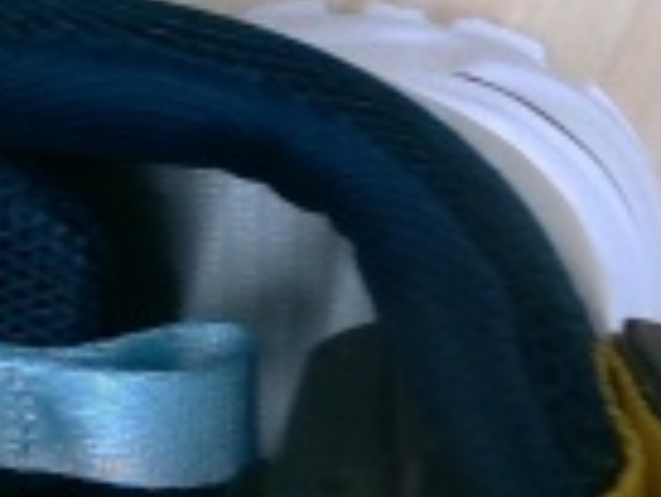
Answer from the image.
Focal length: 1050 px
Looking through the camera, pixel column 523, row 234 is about 94mm away.
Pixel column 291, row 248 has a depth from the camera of 129mm.
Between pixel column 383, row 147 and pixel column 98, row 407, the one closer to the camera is pixel column 383, row 147.
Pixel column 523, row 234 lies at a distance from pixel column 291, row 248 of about 41mm.
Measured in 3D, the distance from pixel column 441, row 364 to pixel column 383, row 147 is 20mm.
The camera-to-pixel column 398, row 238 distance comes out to 91mm.
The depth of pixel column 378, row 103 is 96mm.
